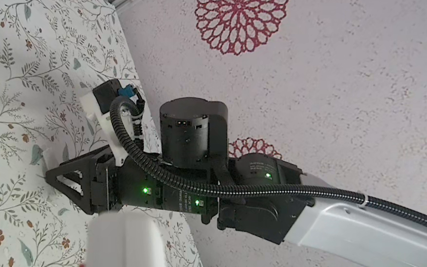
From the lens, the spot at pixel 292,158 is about 82.3 cm away.
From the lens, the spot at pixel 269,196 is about 34.5 cm away.
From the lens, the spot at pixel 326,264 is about 81.6 cm away.
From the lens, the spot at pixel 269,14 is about 81.9 cm away.
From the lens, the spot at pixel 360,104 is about 79.1 cm away.
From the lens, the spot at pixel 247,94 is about 83.7 cm away.
